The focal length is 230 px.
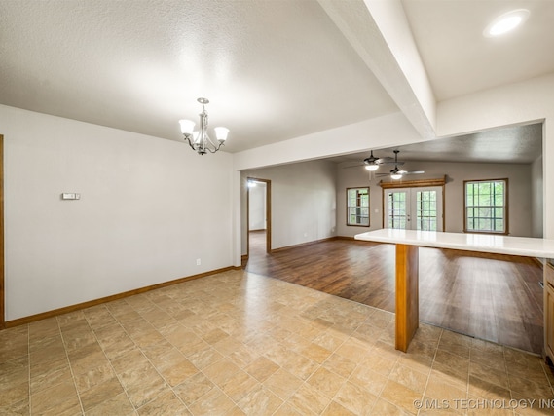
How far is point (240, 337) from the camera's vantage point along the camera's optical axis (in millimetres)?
2433

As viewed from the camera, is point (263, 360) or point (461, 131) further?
point (461, 131)

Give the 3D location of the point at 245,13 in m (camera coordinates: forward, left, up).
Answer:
(1.38, 0.19, 1.17)

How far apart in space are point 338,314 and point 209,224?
2.89 meters

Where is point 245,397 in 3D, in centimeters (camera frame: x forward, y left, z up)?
(167, 23, -138)

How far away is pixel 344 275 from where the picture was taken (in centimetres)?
452

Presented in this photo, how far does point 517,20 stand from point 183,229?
451cm

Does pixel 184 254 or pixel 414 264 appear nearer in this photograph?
pixel 414 264

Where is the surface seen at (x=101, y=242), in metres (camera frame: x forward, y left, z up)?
(3.32, 2.51, -0.48)

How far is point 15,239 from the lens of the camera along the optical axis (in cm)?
272

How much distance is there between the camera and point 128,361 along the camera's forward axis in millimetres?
2080

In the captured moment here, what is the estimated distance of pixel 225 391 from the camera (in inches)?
68.5

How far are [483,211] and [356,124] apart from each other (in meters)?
6.24

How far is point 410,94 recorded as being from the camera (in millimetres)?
1642

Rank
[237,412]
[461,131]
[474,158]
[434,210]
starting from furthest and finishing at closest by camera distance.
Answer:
[434,210] → [474,158] → [461,131] → [237,412]

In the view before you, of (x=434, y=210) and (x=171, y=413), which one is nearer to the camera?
(x=171, y=413)

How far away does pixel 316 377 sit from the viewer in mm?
1853

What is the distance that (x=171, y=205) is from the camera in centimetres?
405

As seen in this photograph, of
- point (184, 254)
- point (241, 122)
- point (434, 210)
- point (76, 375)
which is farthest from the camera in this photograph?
point (434, 210)

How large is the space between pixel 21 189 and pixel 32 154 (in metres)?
0.44

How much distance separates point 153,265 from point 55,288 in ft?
3.81

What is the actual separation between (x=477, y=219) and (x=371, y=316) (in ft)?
20.8

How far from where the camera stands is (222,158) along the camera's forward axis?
4808mm
